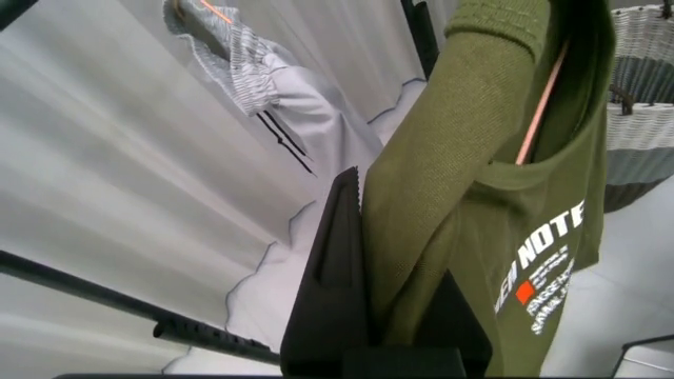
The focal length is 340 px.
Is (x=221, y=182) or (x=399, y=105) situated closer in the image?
(x=221, y=182)

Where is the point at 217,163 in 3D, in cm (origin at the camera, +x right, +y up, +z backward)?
(-41.2, 9.4, -119.2)

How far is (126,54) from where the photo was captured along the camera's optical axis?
34.88 inches

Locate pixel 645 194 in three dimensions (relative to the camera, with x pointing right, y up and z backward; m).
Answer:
(0.914, -0.011, -0.994)

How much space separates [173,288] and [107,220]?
367 mm

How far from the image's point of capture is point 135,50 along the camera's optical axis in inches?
35.09

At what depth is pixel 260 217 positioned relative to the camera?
4.586 feet

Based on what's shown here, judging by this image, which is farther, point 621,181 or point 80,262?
point 80,262

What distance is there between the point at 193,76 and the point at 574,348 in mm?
1291

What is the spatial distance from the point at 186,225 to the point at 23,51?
664 millimetres

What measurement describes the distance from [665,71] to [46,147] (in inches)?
61.25

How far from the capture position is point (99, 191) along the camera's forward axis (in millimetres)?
987

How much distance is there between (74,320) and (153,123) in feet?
2.253

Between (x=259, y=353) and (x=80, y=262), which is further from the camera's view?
(x=80, y=262)

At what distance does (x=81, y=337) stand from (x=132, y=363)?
0.892 feet

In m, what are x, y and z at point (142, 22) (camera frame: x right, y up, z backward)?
(-0.498, 0.435, -0.871)

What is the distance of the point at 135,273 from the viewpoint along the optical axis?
3.778 feet

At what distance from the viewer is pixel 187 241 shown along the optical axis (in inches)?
49.43

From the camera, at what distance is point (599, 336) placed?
2.843 ft

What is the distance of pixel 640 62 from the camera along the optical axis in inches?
33.23

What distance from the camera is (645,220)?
0.959 metres

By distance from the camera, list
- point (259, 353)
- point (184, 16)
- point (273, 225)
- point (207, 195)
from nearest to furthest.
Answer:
point (184, 16) < point (259, 353) < point (207, 195) < point (273, 225)

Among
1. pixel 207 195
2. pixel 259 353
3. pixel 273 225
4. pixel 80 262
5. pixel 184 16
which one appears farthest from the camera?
pixel 273 225
